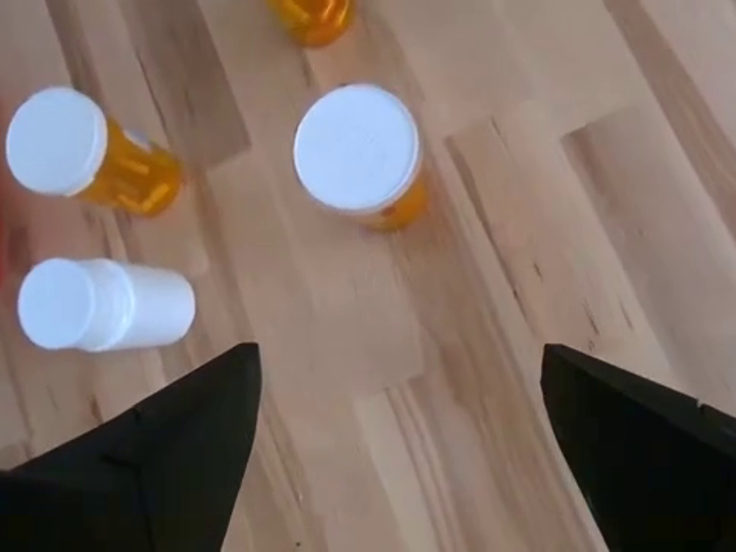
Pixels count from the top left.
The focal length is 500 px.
Question: Point (581, 215) to point (97, 181), how far?
(1) 33 centimetres
(2) 21 centimetres
Answer: 2

Question: Point (229, 224) to point (419, 390), how far?
(1) 27 centimetres
(2) 13 centimetres
Answer: 2

Question: Point (669, 65) to point (223, 62), how far?
(1) 22 centimetres
(2) 39 centimetres
Answer: 1

